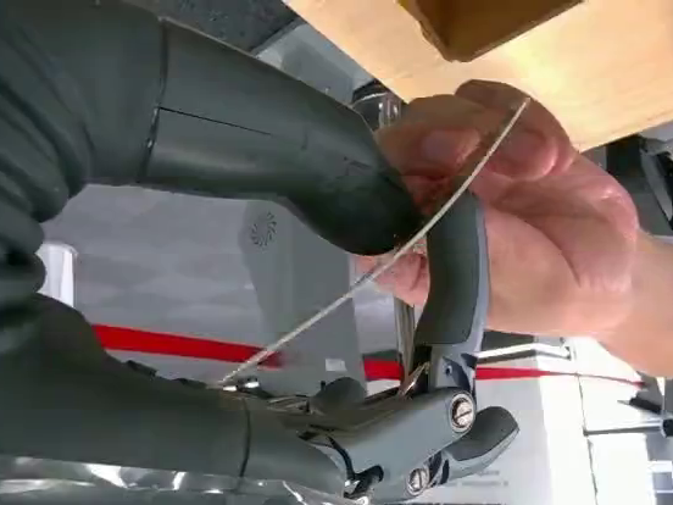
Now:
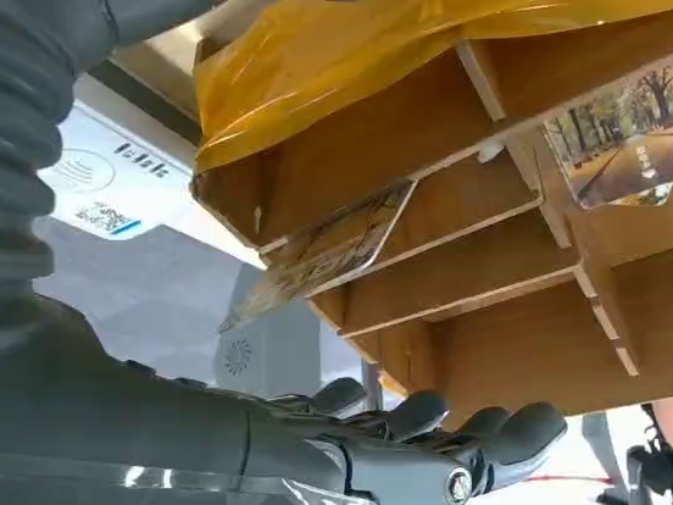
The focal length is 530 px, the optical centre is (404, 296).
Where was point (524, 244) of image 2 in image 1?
out of view
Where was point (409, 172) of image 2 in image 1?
out of view
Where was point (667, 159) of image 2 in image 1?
out of view
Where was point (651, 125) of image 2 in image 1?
out of view
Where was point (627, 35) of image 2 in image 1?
out of view
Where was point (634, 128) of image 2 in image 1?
out of view
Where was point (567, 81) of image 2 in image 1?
out of view
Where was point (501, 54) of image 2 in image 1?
out of view
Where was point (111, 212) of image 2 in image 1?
out of view
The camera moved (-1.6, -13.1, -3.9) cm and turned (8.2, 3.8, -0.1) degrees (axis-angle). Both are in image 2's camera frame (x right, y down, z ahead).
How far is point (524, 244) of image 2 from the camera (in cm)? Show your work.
Same point in image 1: out of view, so can't triangulate
Depth by eye ≈ 17.8 cm
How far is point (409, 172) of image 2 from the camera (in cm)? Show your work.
Same point in image 1: out of view, so can't triangulate
Depth by eye ≈ 15.5 cm
